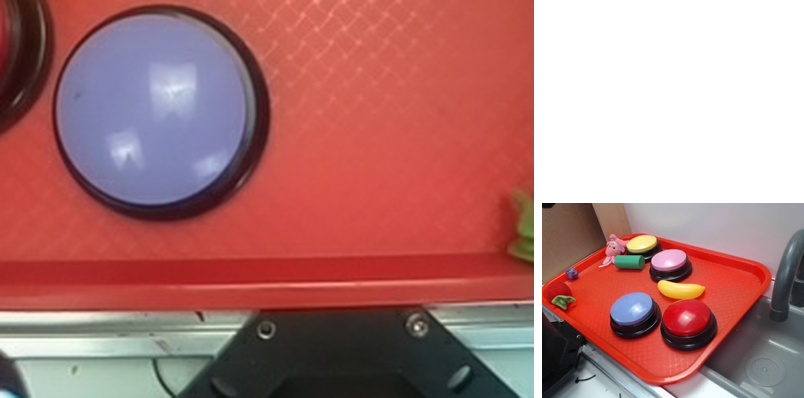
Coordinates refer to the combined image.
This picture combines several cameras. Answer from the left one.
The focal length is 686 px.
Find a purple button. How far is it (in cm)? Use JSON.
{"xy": [160, 106], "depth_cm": 24.7}
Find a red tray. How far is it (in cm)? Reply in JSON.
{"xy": [371, 7], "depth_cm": 28.9}
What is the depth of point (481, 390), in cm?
27.2
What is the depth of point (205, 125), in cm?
24.9
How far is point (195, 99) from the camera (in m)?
0.249
